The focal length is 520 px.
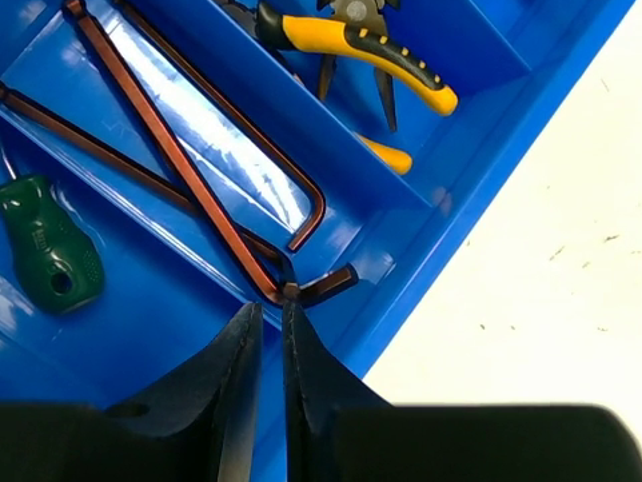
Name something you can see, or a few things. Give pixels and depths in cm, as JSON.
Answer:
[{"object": "tray", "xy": [534, 104], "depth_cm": 22.1}, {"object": "brown hex key", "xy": [175, 144], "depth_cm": 24.2}]

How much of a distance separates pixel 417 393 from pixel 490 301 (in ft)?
0.234

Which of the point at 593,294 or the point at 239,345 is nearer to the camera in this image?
the point at 239,345

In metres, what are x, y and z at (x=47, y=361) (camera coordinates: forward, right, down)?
(0.233, -0.127, 0.056)

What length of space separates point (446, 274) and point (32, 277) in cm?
21.6

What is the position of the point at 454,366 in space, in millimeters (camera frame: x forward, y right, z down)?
(313, 79, 75)

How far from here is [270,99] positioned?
9.52 inches

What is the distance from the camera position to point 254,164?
26.3 centimetres

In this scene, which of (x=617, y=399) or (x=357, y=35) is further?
(x=617, y=399)

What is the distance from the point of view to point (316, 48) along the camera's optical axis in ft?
0.761

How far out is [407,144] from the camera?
291 mm

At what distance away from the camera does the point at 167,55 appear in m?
0.245

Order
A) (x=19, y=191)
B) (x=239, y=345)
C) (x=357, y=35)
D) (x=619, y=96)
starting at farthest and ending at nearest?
1. (x=619, y=96)
2. (x=357, y=35)
3. (x=19, y=191)
4. (x=239, y=345)

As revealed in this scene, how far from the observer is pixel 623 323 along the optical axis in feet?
1.165

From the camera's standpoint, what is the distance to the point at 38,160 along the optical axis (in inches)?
8.96

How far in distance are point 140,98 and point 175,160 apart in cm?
3.2

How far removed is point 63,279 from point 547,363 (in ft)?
0.943

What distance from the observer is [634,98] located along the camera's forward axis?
34.9 cm
